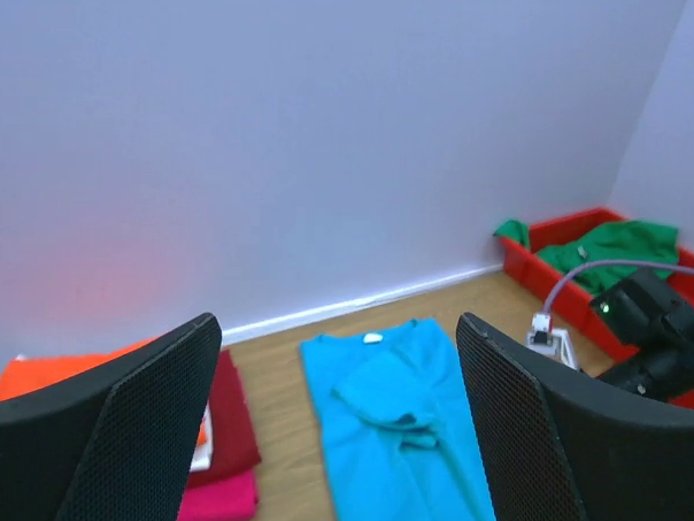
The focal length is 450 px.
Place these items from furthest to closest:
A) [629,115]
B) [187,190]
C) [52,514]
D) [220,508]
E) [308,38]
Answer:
[629,115], [187,190], [308,38], [220,508], [52,514]

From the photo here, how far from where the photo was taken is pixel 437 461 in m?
0.534

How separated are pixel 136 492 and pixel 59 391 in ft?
0.091

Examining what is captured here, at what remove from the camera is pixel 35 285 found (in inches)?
22.63

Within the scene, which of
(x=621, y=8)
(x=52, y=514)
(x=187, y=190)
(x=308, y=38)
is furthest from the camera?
(x=621, y=8)

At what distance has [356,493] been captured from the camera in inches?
19.69

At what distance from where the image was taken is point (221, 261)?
660 millimetres

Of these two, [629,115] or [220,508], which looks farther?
[629,115]

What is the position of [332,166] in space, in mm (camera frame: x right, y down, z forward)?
(-20, -134, 645)

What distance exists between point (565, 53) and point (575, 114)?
11.6 cm

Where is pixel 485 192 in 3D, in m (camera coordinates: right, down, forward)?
(0.243, -0.119, 0.786)

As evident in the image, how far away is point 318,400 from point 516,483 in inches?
20.89

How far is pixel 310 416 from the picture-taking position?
593mm

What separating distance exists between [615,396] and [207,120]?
0.550 metres

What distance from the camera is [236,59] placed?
0.523 m

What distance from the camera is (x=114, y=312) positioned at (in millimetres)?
638

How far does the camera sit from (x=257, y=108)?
0.562m

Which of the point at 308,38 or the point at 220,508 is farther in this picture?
the point at 308,38

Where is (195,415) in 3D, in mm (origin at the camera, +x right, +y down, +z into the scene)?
(-43, 44, 128)

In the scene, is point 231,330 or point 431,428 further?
point 231,330

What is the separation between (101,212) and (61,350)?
0.228 metres

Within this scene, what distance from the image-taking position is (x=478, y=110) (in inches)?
27.12

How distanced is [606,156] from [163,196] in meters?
0.797
